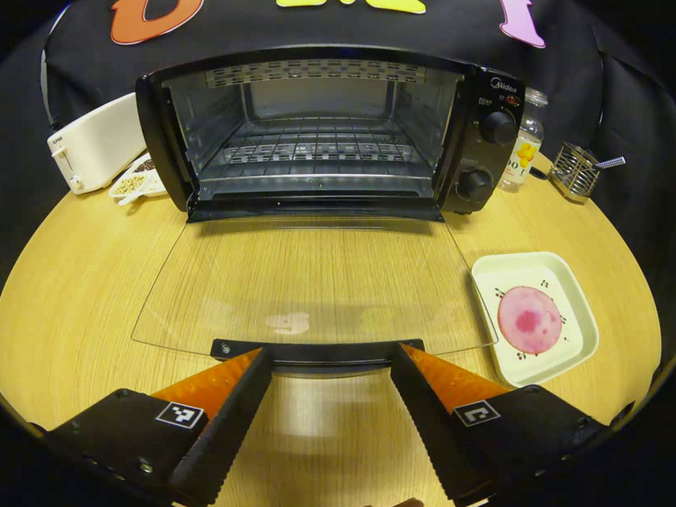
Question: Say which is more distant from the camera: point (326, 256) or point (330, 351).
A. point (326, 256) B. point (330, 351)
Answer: A.

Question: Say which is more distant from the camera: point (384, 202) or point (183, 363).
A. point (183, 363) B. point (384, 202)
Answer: B.

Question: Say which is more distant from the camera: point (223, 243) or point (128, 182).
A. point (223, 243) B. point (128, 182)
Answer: B.

